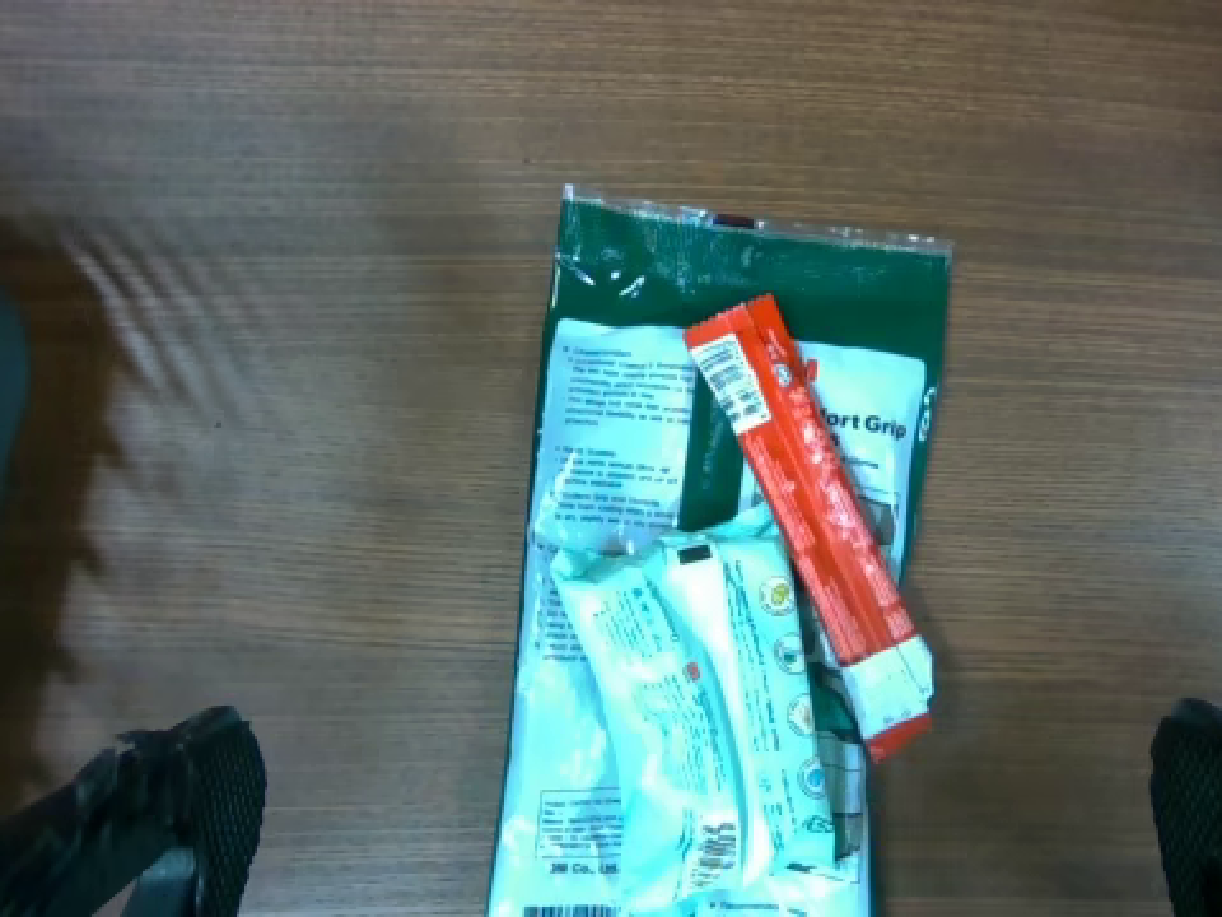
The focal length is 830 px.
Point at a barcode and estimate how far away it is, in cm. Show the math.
Position in the image: (719, 357)
Opposite edges: (712, 342), (754, 426)
Size in pixels = sqrt((754 - 712)**2 + (426 - 342)**2) = 94 px
Real size ~ 3.2 cm
Depth = focal length * real size / size in pixels = 830 * 3.2 / 94 = 28.3 cm
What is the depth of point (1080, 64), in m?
0.313
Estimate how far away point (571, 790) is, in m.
0.270
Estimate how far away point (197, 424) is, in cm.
28.7
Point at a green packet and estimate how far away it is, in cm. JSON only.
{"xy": [640, 475], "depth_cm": 28.1}
